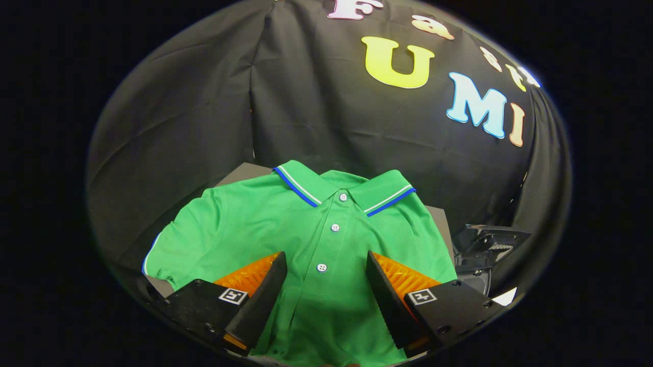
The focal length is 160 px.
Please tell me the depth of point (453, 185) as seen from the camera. About 68 cm
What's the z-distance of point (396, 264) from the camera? About 11 cm
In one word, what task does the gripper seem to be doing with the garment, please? Folding
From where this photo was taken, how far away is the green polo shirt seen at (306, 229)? About 16 cm
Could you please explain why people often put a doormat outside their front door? A doormat lets people wipe dirt and moisture off their shoes before they come inside.
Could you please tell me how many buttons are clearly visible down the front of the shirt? There are three buttons visible down the front of the shirt.
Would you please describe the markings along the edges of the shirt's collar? The collar edges have white and blue stripes.
